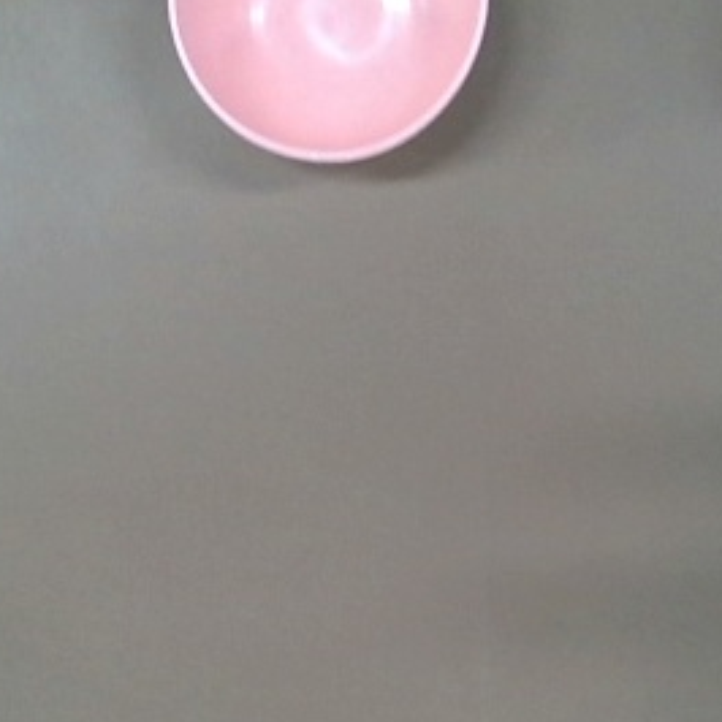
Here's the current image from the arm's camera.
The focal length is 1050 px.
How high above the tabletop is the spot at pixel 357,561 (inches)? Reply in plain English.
It's 0.0 in up.

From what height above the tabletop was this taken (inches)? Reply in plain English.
It's 20.5 in up.

